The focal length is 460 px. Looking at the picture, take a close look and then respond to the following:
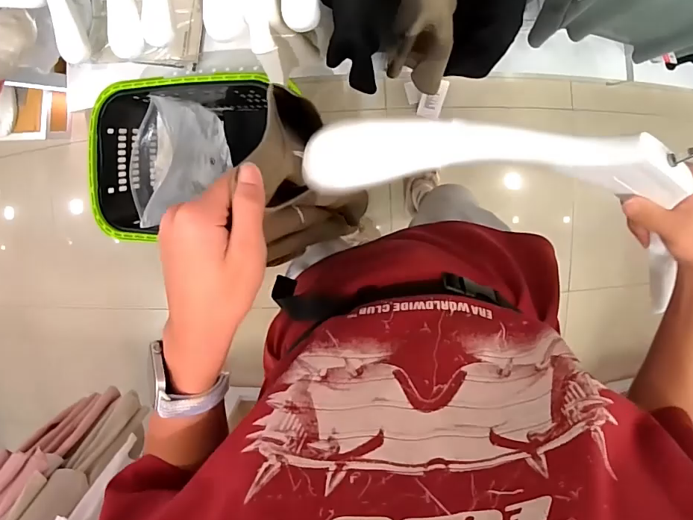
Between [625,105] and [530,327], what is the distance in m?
1.460

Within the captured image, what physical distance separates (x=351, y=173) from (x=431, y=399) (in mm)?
161

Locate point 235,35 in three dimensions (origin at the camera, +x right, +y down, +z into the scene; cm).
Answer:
(-15.1, -30.0, 55.0)

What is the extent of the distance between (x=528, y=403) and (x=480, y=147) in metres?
0.172

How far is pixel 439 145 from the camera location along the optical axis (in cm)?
29.6

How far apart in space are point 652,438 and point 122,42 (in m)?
0.750

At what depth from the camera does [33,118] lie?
1.237 meters

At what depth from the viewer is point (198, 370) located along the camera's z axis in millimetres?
297

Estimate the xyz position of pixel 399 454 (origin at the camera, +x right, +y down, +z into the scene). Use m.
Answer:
(0.030, 0.111, 0.243)

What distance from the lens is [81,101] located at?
1.304 m

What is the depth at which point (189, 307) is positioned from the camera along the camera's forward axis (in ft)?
0.913

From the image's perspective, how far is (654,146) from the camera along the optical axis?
255mm

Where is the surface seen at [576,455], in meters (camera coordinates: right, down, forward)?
(0.123, 0.106, 0.207)

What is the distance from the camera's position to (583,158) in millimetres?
269

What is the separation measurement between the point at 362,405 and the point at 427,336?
2.98 inches

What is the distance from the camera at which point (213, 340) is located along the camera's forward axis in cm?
28.8

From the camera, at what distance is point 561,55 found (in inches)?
45.03

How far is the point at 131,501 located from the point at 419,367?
25.1 cm
